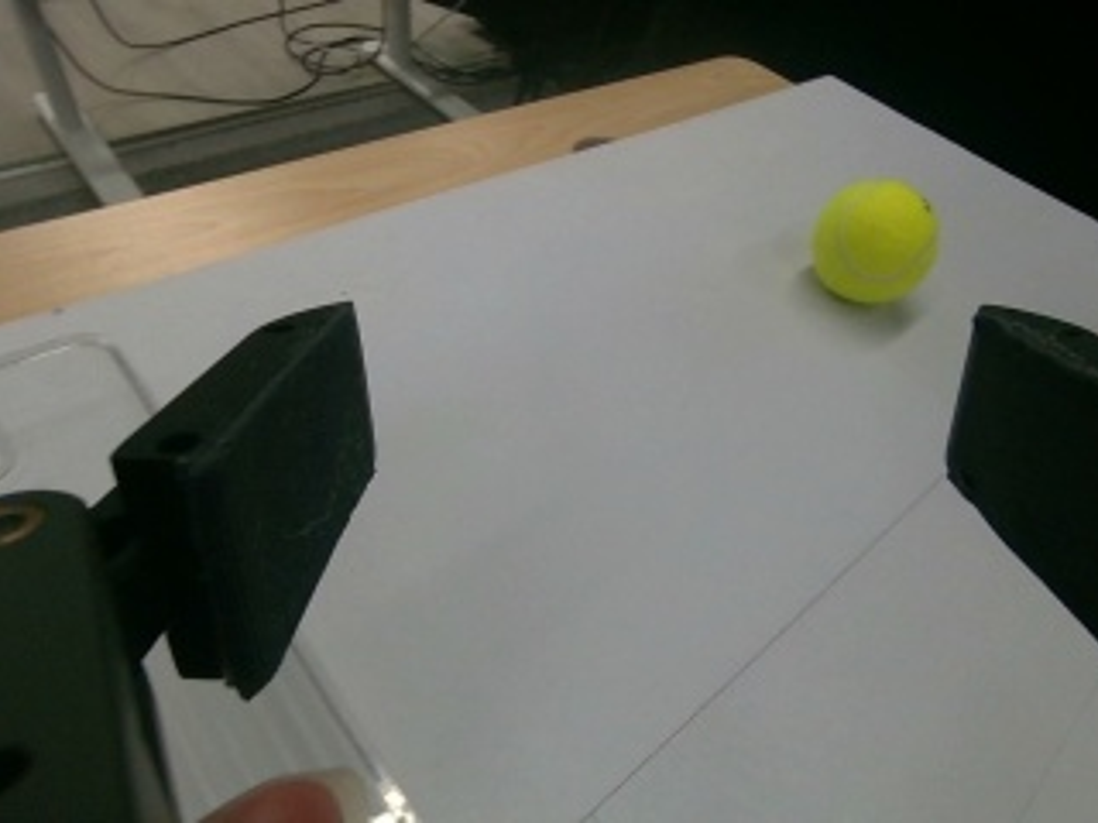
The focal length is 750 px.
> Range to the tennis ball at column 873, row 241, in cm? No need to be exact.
About 38 centimeters from the camera.
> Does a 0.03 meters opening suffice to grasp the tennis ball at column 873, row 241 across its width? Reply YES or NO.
NO
